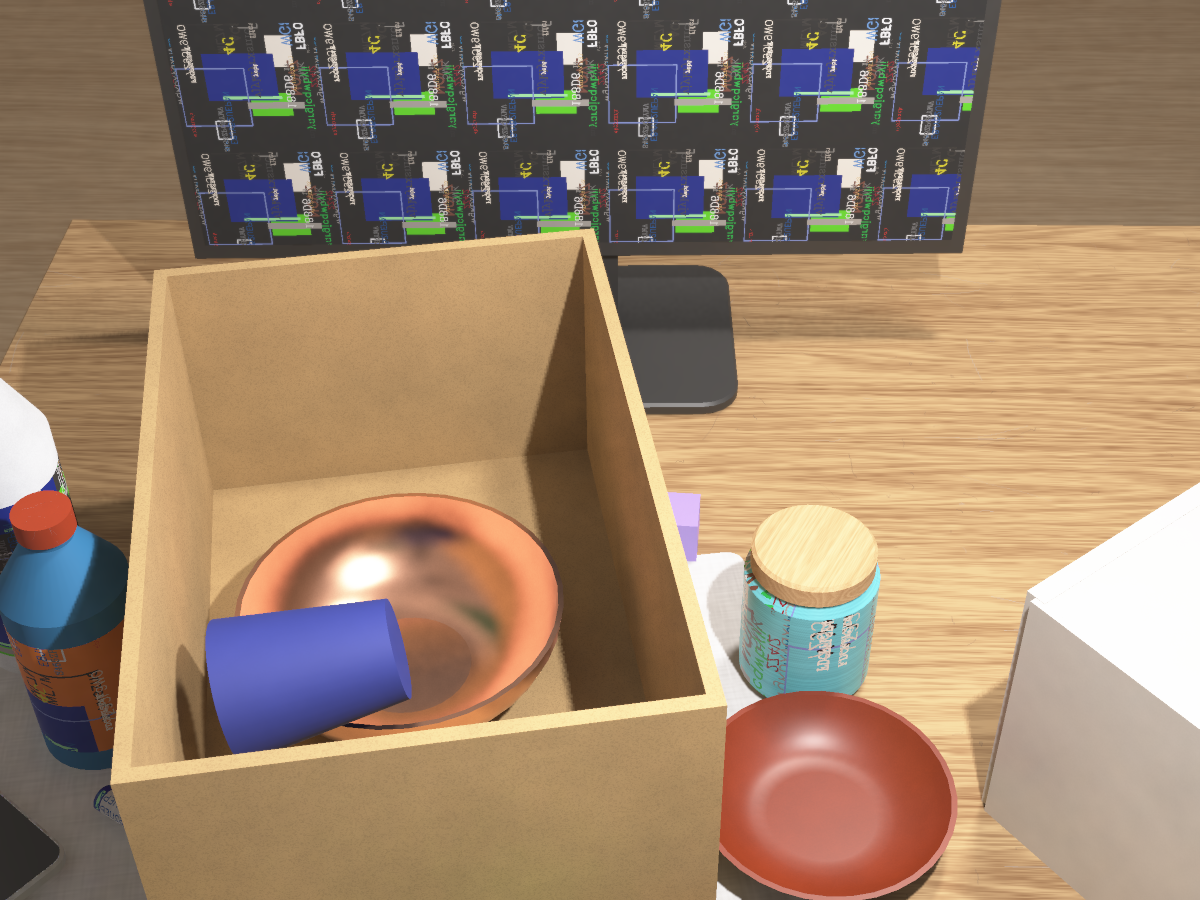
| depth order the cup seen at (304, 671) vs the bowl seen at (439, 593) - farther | the bowl |
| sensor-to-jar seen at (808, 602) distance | 34.6 inches |
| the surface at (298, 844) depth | 28.8 inches |
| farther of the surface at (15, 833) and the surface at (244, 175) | the surface at (244, 175) |
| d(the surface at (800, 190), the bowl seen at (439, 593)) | 14.4 inches |
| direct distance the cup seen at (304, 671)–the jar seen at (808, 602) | 10.4 inches |
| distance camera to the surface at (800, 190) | 43.8 inches |
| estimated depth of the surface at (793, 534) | 35.6 inches |
